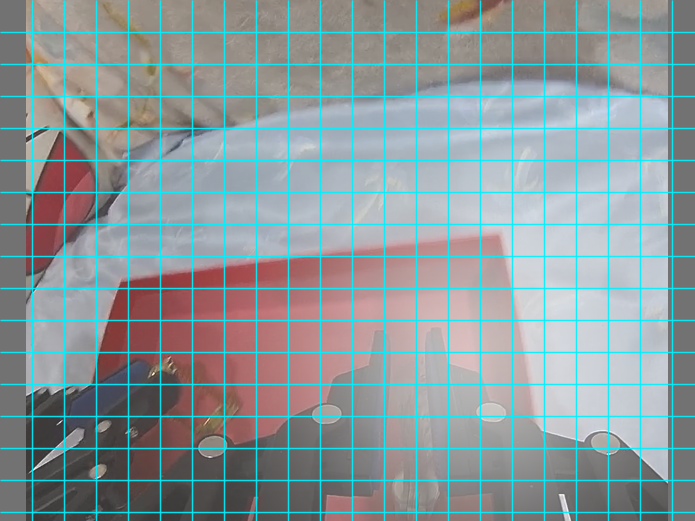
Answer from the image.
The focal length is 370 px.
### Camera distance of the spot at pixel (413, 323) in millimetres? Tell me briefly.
Roughly 197 millimeters.

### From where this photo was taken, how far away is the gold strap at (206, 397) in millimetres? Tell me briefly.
Maybe 210 millimeters.

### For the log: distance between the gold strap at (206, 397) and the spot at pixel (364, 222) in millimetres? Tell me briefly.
Close to 149 millimeters.

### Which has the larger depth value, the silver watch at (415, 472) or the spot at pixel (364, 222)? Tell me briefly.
The spot at pixel (364, 222) is further.

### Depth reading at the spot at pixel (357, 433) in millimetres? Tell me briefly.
77 millimeters.

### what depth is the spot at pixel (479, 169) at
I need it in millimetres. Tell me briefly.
It's roughly 212 millimeters from the lens.

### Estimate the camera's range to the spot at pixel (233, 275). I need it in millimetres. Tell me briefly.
It's roughly 202 millimeters from the lens.

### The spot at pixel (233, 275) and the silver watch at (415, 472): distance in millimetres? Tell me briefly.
Straight line: 139 millimeters.

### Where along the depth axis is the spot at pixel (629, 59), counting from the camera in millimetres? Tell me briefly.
It's 167 millimeters away.

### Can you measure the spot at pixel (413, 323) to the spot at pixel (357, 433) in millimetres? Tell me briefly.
125 millimeters or so.

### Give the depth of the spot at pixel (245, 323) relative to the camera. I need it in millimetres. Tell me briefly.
230 millimeters.

